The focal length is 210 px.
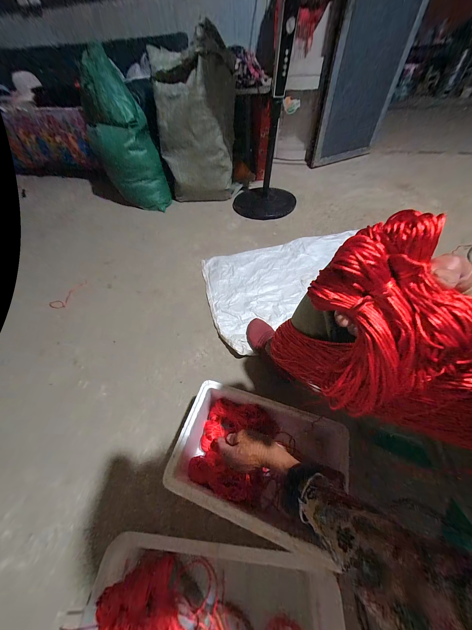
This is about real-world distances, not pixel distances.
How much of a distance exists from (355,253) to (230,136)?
1.62 m

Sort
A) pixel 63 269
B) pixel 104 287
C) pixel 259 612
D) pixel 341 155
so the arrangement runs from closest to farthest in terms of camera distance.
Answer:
1. pixel 259 612
2. pixel 104 287
3. pixel 63 269
4. pixel 341 155

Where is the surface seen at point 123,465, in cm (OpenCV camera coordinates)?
(-29.5, 39.2, 54.2)

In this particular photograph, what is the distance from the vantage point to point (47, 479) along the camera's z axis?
52.8cm

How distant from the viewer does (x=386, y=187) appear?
1.36 meters

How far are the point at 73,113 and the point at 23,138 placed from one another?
46.8 centimetres

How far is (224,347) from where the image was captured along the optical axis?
2.399 feet

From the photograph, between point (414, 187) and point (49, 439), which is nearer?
point (49, 439)

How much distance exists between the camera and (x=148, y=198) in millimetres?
1340

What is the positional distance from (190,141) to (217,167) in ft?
0.63

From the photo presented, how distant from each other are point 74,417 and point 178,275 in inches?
25.20

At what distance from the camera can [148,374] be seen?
0.68 metres

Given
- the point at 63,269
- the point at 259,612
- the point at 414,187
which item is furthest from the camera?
the point at 414,187

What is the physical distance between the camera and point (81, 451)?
1.855 ft

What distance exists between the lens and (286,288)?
2.884 feet

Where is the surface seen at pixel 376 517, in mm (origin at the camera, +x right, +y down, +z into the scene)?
(165, 238, 243)

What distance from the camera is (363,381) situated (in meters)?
0.19

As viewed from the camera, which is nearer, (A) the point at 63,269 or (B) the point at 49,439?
(B) the point at 49,439

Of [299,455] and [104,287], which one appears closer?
[299,455]

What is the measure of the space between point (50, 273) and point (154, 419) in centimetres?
103.1

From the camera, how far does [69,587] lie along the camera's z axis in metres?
0.42

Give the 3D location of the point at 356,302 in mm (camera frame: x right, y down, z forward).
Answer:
(110, -11, 189)

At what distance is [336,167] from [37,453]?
225.8cm
